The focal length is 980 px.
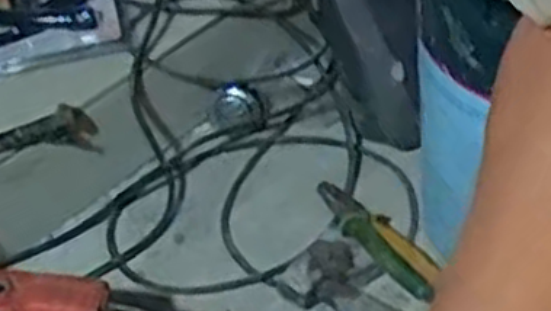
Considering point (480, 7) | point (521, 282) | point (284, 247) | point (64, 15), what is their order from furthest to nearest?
point (64, 15) > point (284, 247) > point (480, 7) > point (521, 282)

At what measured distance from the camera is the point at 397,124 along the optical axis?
3.503ft

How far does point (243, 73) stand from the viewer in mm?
1121

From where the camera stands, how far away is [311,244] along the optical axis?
970 mm

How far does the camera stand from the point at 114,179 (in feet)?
3.51

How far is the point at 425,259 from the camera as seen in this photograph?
90.9cm

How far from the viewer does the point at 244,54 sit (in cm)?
112.1

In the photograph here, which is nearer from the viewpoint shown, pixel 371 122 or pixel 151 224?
pixel 151 224

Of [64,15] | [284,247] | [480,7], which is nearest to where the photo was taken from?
[480,7]

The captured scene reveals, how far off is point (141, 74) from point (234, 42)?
5.08 inches

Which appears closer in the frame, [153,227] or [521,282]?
[521,282]

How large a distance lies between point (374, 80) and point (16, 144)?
1.208 feet

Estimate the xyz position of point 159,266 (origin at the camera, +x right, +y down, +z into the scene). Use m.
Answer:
(-0.114, 0.110, 0.983)

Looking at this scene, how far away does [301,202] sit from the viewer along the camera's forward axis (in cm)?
102.9

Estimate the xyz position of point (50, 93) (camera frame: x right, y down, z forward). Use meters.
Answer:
(-0.222, -0.061, 1.000)

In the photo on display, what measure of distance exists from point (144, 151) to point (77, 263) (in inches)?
5.58

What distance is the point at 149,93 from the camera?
1.05 meters

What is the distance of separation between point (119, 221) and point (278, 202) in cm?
16.2

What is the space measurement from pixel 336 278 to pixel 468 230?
1.950ft

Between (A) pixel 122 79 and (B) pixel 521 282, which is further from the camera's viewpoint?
(A) pixel 122 79

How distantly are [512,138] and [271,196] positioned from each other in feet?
2.31

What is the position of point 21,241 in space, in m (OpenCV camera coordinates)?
(-0.253, 0.087, 1.011)

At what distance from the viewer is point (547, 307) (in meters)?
0.30
